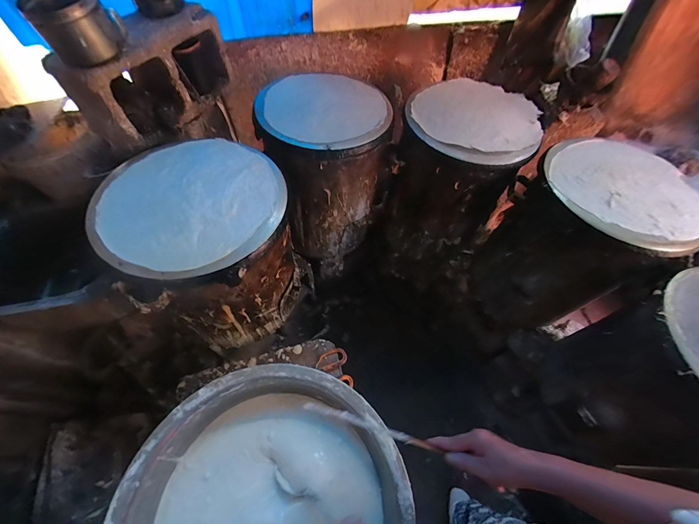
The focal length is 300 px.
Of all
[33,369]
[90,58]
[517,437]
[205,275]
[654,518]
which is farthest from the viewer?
[517,437]

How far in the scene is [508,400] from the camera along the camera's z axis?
1.123 meters

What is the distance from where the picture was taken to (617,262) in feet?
2.389

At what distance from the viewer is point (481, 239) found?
1380 millimetres

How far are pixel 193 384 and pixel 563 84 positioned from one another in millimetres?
1465

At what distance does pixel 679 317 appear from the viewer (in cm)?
59.1

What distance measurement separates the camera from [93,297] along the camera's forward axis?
2.318 feet

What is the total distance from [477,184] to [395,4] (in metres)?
0.630

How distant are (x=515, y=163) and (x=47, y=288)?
1.381 meters

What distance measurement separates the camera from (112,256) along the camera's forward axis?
52.9cm

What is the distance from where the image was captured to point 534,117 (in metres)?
0.843

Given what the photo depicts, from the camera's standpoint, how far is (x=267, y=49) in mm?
1010

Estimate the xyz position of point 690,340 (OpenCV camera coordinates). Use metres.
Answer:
(0.644, 0.149, 0.569)

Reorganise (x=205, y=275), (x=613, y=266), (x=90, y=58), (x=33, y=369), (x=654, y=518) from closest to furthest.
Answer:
(x=654, y=518) < (x=205, y=275) < (x=90, y=58) < (x=613, y=266) < (x=33, y=369)

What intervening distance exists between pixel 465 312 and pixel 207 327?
0.947 meters

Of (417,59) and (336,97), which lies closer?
(336,97)

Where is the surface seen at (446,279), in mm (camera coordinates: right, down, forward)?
(388, 71, 1208)

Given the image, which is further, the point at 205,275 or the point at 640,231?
the point at 640,231

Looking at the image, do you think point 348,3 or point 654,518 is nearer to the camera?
point 654,518

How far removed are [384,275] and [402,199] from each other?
50.3 cm

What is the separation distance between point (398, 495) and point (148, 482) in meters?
0.472

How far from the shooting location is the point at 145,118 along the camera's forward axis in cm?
74.7

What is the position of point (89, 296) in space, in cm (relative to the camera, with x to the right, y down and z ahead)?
(-60.3, 7.9, 69.6)
